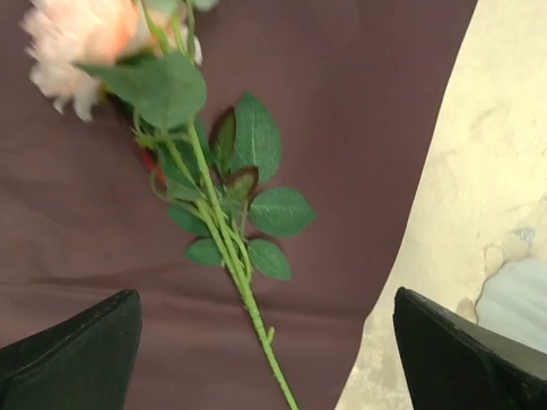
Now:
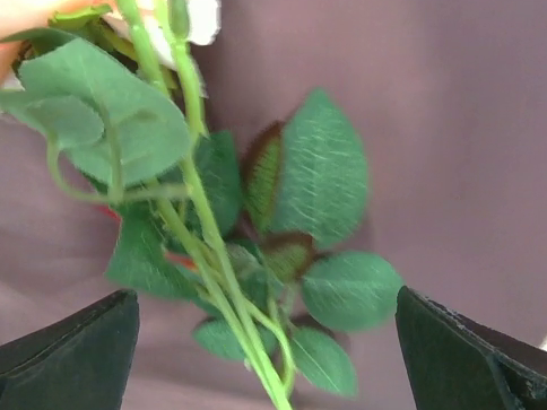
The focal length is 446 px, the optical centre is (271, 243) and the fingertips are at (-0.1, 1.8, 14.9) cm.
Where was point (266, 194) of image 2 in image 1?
[227, 148]
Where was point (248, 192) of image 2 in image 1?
[214, 151]
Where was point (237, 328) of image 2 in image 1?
[217, 236]
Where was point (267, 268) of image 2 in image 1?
[229, 197]
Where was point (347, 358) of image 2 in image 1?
[283, 256]
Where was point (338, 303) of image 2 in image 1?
[273, 220]
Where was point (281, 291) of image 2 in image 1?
[239, 211]
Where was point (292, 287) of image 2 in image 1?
[245, 209]
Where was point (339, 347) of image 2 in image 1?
[278, 249]
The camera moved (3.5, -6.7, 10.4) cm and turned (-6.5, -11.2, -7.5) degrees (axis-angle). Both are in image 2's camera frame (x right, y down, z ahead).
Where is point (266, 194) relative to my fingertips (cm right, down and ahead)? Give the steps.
Match in image 1: (227, 148)
Lens distortion: small
Without the rotation = (227, 148) rotated by (6.5, 11.2, 7.5) degrees = (331, 94)
Shift in y = 94 - 194 = -100 px
Pixels from centre = 94 - 243 = -149 px
Depth = (focal length · move down - pixels from centre · move ahead) / shift = (446 · (-6.7) - (-149) · 10.4) / (-100) = (-2988.2 - (-1549.6)) / (-100) = -1438.6 / (-100) = 14.4 cm
Right of the camera = (x - centre x) · depth / focal length = (266 - 271) · 14.4 / 446 = -0.2 cm
Down from the camera = (y - centre y) · depth / focal length = (194 - 243) · 14.4 / 446 = -1.6 cm
Offset = (right, down, depth) - fingertips = (-0.2, -1.6, 14.4) - (-0.1, 1.8, 14.9) = (-0.1, -3.4, -0.5) cm
Would the fingertips close on that exact spot? no
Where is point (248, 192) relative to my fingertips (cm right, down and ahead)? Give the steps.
Match in image 1: (214, 151)
Lens distortion: small
Without the rotation = (214, 151) rotated by (6.5, 11.2, 7.5) degrees = (317, 96)
Shift in y = 96 - 192 = -96 px
Pixels from centre = 96 - 243 = -147 px
Depth = (focal length · move down - pixels from centre · move ahead) / shift = (446 · (-6.7) - (-147) · 10.4) / (-96) = (-2988.2 - (-1528.8)) / (-96) = -1459.4 / (-96) = 15.2 cm
Right of the camera = (x - centre x) · depth / focal length = (248 - 271) · 15.2 / 446 = -0.8 cm
Down from the camera = (y - centre y) · depth / focal length = (192 - 243) · 15.2 / 446 = -1.7 cm
Offset = (right, down, depth) - fingertips = (-0.8, -1.7, 15.2) - (-0.1, 1.8, 14.9) = (-0.7, -3.5, 0.3) cm
Would the fingertips close on that exact spot? no
